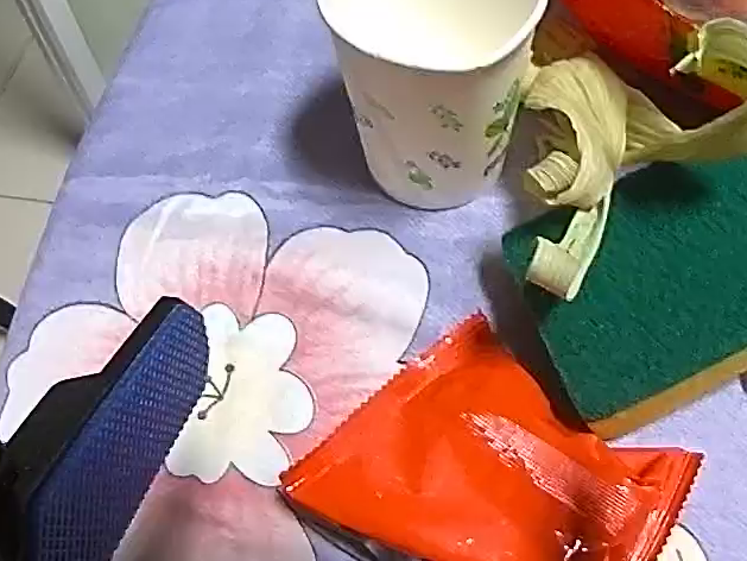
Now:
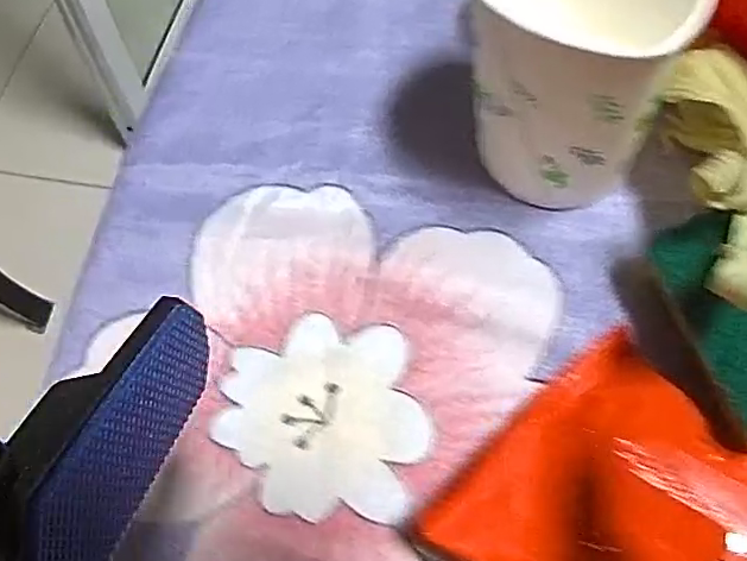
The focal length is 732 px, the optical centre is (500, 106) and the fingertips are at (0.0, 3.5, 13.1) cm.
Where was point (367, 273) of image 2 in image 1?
[261, 268]
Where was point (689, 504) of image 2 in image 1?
[529, 478]
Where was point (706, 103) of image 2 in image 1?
[553, 110]
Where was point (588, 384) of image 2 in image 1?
[445, 366]
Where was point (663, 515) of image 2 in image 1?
[506, 487]
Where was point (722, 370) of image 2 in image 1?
[560, 354]
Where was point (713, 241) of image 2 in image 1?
[544, 236]
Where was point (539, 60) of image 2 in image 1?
[383, 77]
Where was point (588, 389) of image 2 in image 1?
[445, 370]
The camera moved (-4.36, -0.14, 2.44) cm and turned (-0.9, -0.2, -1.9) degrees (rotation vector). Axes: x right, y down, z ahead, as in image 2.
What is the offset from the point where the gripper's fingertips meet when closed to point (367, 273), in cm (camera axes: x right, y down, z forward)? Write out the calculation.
Same point in image 1: (261, 268)
Lens distortion: too large to triangulate
Depth ≈ 22.2 cm
Right of the camera ≈ -4.2 cm
Down from the camera ≈ 5.2 cm
Offset = (right, down, depth) − fingertips = (-4.2, 5.2, 22.2) − (0.0, 3.5, 13.1) = (-4.2, 1.7, 9.1) cm
Would closing now pinch that exact spot? no
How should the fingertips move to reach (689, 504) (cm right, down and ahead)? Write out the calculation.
Same point in image 1: (529, 478)
Lens distortion: too large to triangulate
Depth ≈ 16.2 cm
Right of the camera ≈ 4.8 cm
Down from the camera ≈ 10.1 cm
Offset = (right, down, depth) − fingertips = (4.8, 10.1, 16.2) − (0.0, 3.5, 13.1) = (4.8, 6.6, 3.1) cm
Would closing now pinch that exact spot? no
